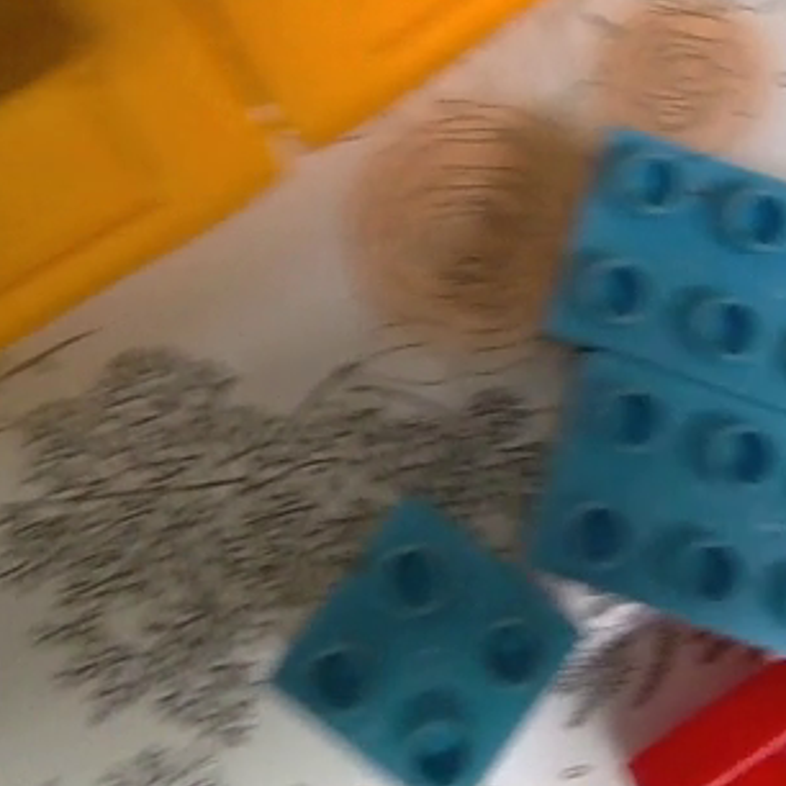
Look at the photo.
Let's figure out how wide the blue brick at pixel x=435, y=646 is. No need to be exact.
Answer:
0.03m
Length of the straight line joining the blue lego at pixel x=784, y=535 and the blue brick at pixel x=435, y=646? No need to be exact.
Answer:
0.05m
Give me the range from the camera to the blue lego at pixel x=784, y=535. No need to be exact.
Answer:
0.14m
